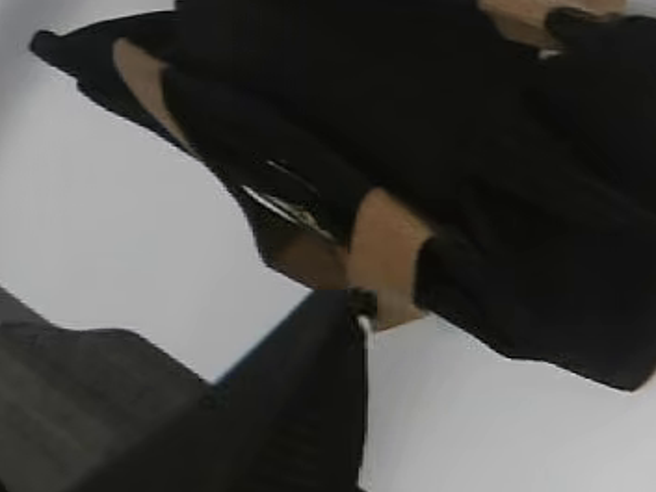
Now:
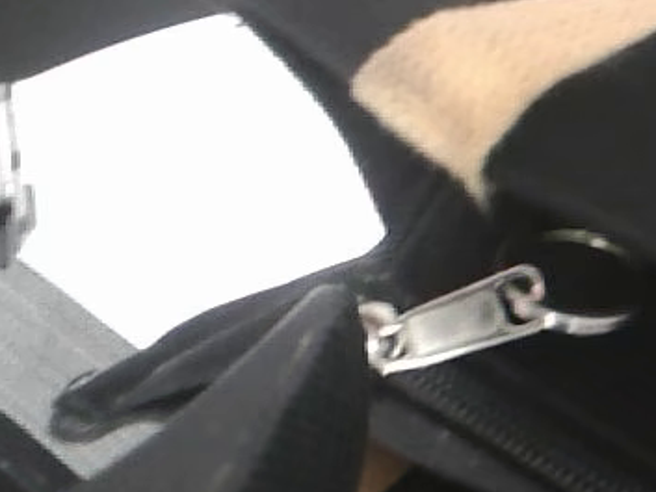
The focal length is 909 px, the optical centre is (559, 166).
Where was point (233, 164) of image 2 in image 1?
[117, 150]
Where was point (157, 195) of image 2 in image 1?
[51, 176]
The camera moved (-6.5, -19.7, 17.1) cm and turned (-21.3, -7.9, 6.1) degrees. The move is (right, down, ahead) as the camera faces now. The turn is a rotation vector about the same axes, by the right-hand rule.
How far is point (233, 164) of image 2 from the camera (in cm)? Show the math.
Match in image 1: (117, 150)
Lens distortion: small
With the camera's turn undone = (117, 150) rotated by (21.3, 7.9, -6.1) degrees = (223, -152)
Shift in y = -152 - 164 = -316 px
Pixels from centre = -152 - 166 = -318 px
Depth = (focal length * move down - pixels from centre * move ahead) / shift = (909 * (-19.7) - (-318) * 17.1) / (-316) = (-17907.3 - (-5437.8)) / (-316) = -12469.5 / (-316) = 39.5 cm
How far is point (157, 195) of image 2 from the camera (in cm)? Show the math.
Match in image 1: (51, 176)
Lens distortion: small
With the camera's turn undone = (51, 176) rotated by (21.3, 7.9, -6.1) degrees = (169, -117)
Shift in y = -117 - 195 = -312 px
Pixels from centre = -117 - 166 = -283 px
Depth = (focal length * move down - pixels from centre * move ahead) / shift = (909 * (-19.7) - (-283) * 17.1) / (-312) = (-17907.3 - (-4839.3)) / (-312) = -13068 / (-312) = 41.9 cm
